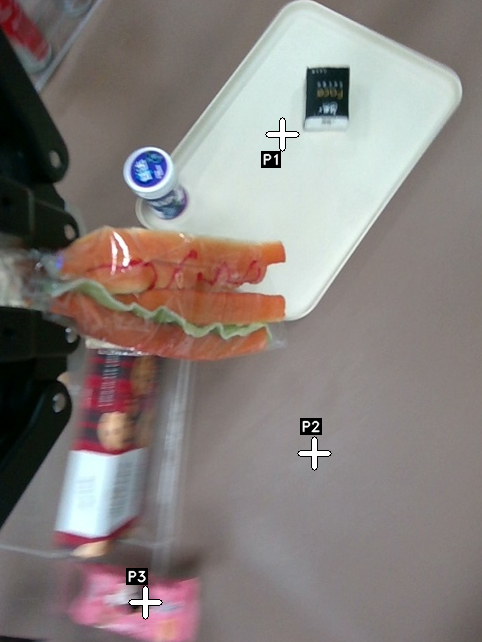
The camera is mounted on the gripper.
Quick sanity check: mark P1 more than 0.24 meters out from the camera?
Yep
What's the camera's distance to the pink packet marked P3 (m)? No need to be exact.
~0.40 meters
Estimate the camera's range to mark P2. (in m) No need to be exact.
~0.46 meters
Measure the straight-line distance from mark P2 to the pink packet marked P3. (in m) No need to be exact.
~0.23 meters
